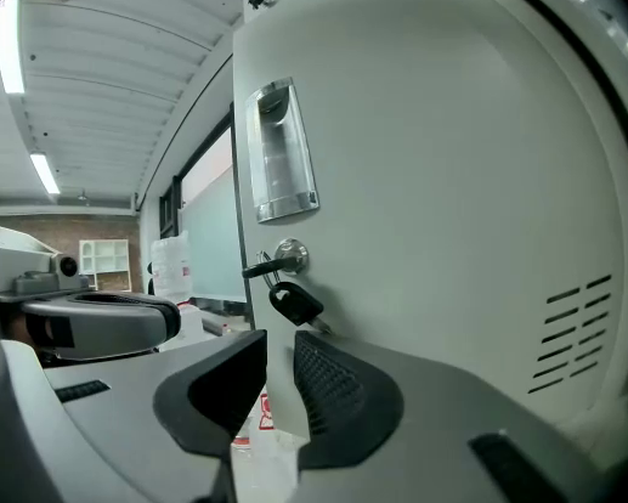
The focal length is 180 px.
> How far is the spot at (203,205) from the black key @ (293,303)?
My estimate is 84 in.
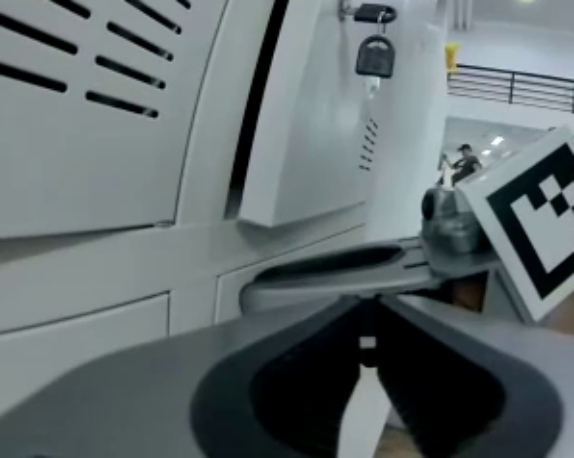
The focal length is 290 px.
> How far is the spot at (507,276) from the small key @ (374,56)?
My estimate is 5 in.
